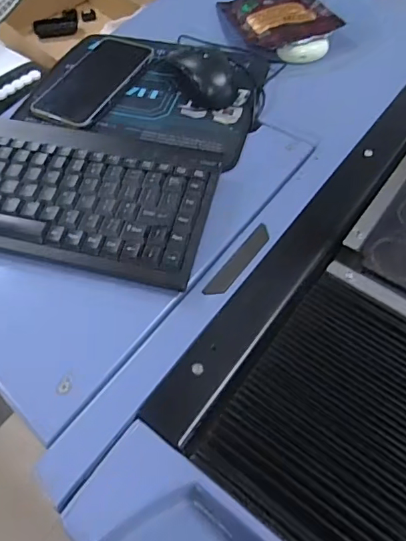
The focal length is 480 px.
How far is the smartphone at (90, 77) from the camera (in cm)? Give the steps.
Edge pixels: (51, 121), (137, 43)
Physical size across the line of sight ≈ 13.5 cm
Size in pixels = √((137 - 51)² + (121 - 43)²) = 116 px
Depth = focal length × physical size / size in pixels = 480 × 13.5 / 116 = 55.9 cm
